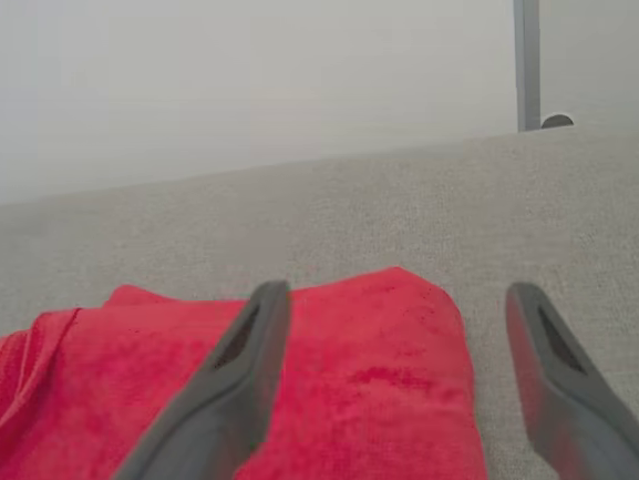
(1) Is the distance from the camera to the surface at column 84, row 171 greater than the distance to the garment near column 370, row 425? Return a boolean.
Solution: True
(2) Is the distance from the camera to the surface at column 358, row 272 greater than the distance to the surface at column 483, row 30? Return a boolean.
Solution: False
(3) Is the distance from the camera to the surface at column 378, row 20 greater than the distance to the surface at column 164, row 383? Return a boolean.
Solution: True
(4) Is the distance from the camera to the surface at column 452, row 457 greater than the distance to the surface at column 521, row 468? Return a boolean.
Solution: False
